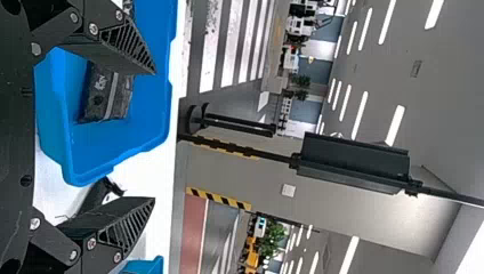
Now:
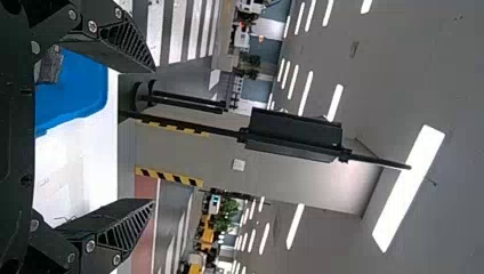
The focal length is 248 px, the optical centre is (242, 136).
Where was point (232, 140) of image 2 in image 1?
[283, 166]
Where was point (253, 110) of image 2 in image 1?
[306, 135]
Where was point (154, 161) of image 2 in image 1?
[204, 182]
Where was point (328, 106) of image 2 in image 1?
[387, 129]
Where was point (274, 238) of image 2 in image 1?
[324, 268]
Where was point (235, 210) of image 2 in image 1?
[282, 235]
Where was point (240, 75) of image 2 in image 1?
[289, 97]
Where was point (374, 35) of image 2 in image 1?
[443, 52]
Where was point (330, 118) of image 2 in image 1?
[390, 141]
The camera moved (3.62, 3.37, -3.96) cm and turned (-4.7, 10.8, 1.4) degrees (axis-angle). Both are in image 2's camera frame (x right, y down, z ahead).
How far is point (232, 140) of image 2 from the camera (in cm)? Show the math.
Match in image 1: (283, 166)
Lens distortion: small
Without the rotation = (283, 166) rotated by (4.7, -10.8, -1.4) degrees = (236, 145)
Shift in y = 145 − 140 = 5 px, too small to triangulate
Depth by eye ≈ 265.5 cm
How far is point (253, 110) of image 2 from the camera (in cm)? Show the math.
Match in image 1: (306, 135)
Lens distortion: small
Without the rotation = (306, 135) rotated by (4.7, -10.8, -1.4) degrees = (258, 114)
Shift in x = 258 − 253 = 5 px, too small to triangulate
Depth by eye ≈ 188.1 cm
